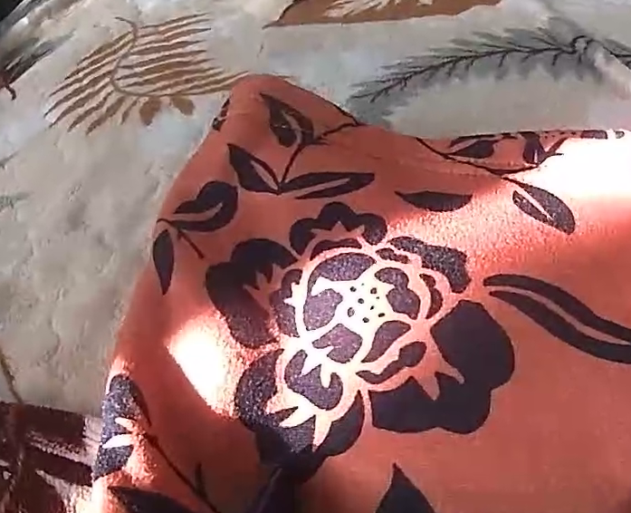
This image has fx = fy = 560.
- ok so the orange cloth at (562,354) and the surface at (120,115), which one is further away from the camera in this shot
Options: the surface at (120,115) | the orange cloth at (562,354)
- the surface at (120,115)
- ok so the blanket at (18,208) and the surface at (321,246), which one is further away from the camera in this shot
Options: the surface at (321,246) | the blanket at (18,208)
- the blanket at (18,208)
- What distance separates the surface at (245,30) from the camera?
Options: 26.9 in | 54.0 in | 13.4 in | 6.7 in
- 13.4 in
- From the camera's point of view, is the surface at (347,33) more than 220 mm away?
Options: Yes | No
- Yes
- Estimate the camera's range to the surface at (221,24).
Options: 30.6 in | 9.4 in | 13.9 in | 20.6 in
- 13.9 in
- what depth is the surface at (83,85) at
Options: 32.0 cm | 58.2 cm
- 32.0 cm
